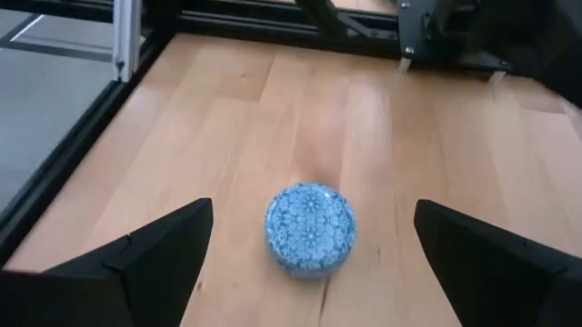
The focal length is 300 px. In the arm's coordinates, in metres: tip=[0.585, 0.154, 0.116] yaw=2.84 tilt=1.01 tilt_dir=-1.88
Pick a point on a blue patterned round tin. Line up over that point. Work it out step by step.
Blue patterned round tin: at (309, 226)
Going straight down, the gripper lands at: (304, 295)
Gap right in the picture ~ 0.002 m
Gap up in the picture ~ 0.033 m
Picture right, in the arm's axes = (cos(yaw), sin(yaw)) = (cos(2.84), sin(2.84)) = (-0.955, 0.297)
Picture up, in the arm's axes = (-sin(yaw), cos(yaw)) = (-0.297, -0.955)
Move = gap right * picture right + gap up * picture up = 0.002 * (-0.955, 0.297) + 0.033 * (-0.297, -0.955) = (-0.012, -0.031) m
Goal = tip + move = (0.585, 0.154) + (-0.012, -0.031) = (0.573, 0.123) m
Length of the move = sqrt((-0.012)**2 + (-0.031)**2) = 0.033 m
Lined up before the move (within 0.02 m)? 0.033 >= 0.02, so no
